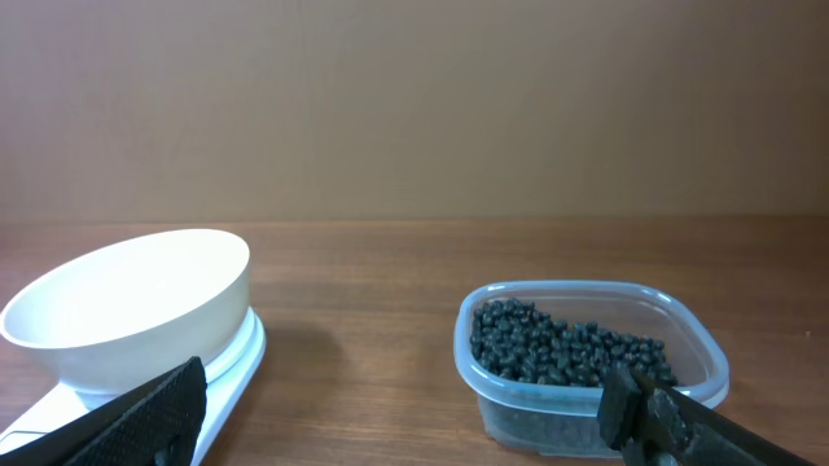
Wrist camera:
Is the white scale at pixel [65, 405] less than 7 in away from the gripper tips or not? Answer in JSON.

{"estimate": false}

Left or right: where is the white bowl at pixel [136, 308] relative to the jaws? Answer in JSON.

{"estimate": "left"}

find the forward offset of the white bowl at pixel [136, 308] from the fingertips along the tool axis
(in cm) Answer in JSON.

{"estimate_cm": 24}

